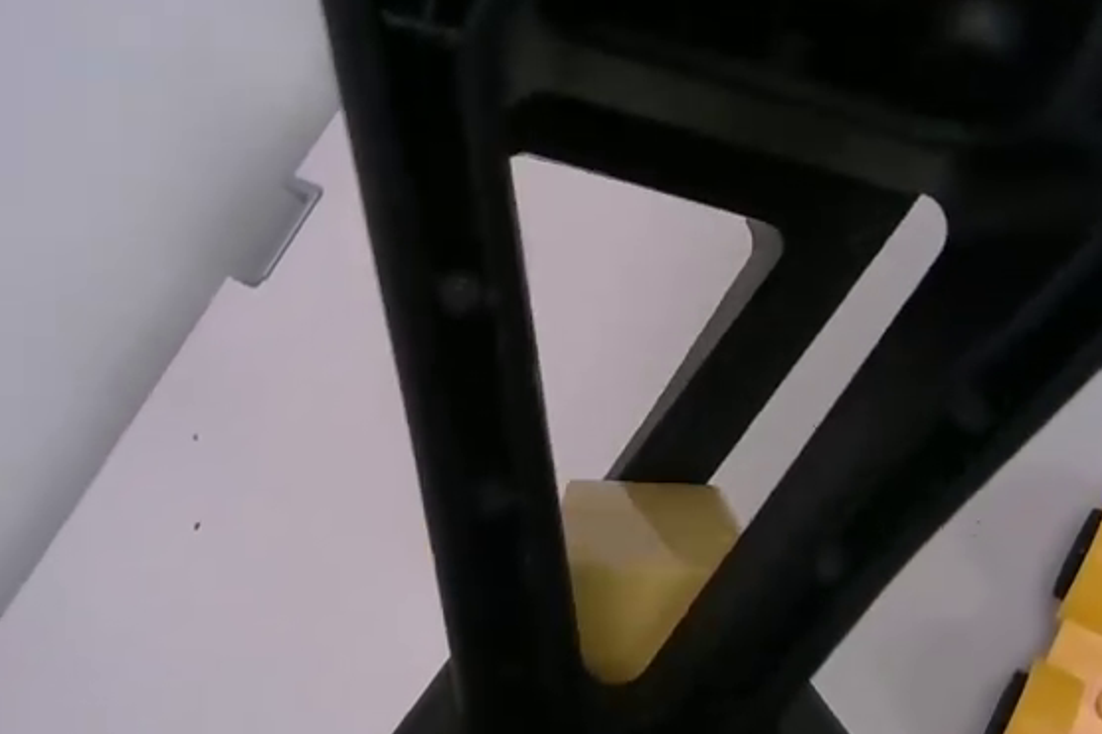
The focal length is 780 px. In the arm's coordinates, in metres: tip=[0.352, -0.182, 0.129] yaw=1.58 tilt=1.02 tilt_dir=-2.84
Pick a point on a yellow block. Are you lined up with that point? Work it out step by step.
Yellow block: at (638, 572)
Spot straight below the gripper: (853, 725)
Error right in the picture ~ 0.016 m (measured in the arm's xy plane; from this camera angle, the point appears left of the landing spot)
Error up in the picture ~ 0.002 m
Picture right, in the arm's axes = (cos(yaw), sin(yaw)) = (cos(1.58), sin(1.58)) = (-0.009, 1.000)
Picture up, in the arm's axes = (-sin(yaw), cos(yaw)) = (-1.000, -0.009)
Move = error right * picture right + error up * picture up = 0.016 * (-0.009, 1.000) + 0.002 * (-1.000, -0.009) = (-0.002, 0.016) m
Target = tip + move = (0.352, -0.182) + (-0.002, 0.016) = (0.350, -0.166) m
Distance to move = sqrt((-0.002)**2 + 0.016**2) = 0.016 m
Lined up (within 0.02 m)? 0.016 < 0.02, so yes
